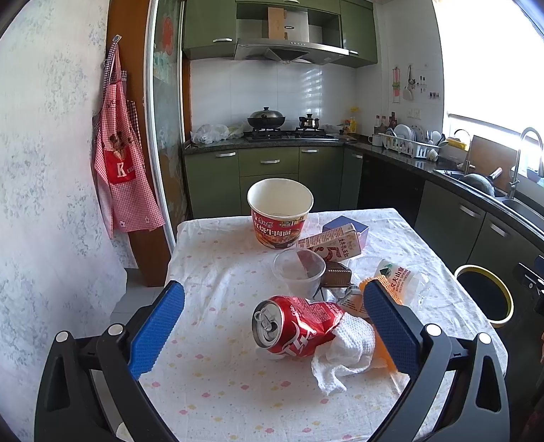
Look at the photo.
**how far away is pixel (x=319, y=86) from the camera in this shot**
Approximately 192.4cm

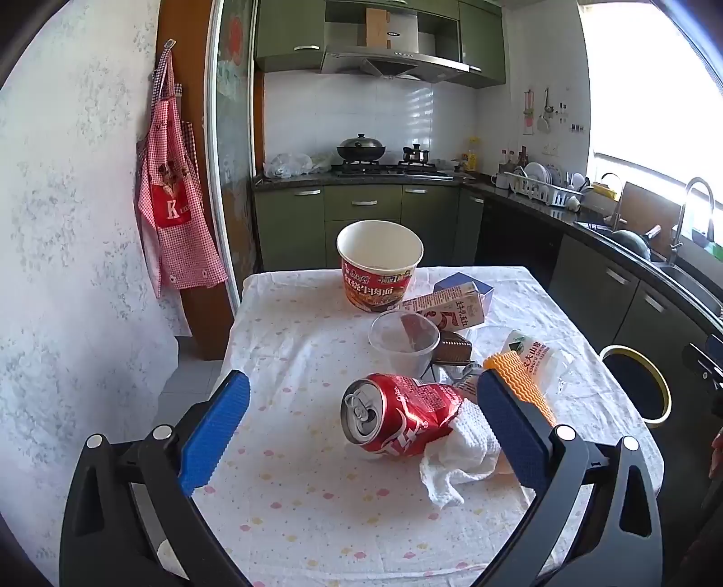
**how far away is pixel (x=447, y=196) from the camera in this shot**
Approximately 164.3cm

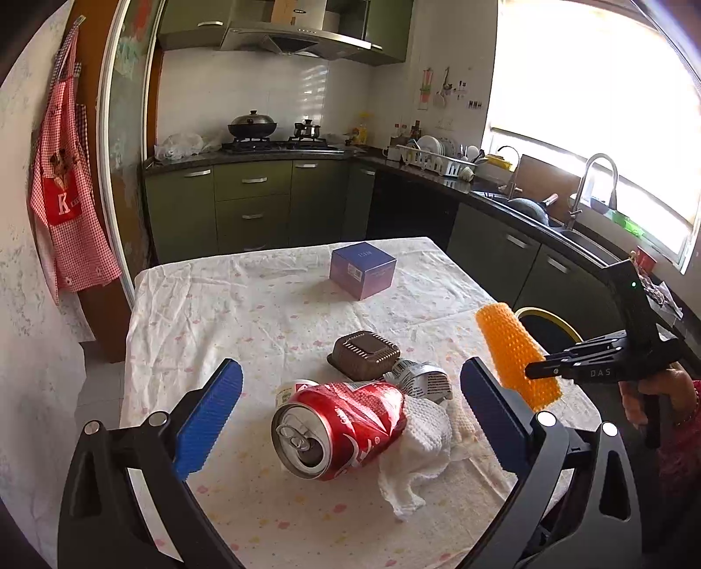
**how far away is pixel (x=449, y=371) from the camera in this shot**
Approximately 32.2cm

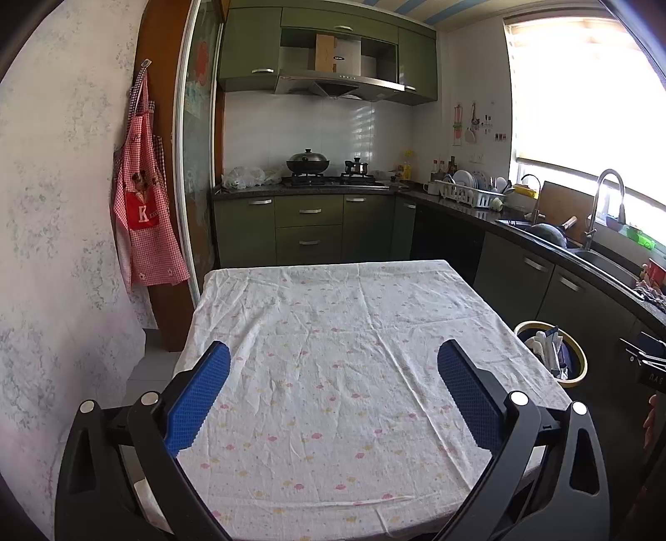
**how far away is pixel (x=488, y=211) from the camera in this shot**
Approximately 129.3cm

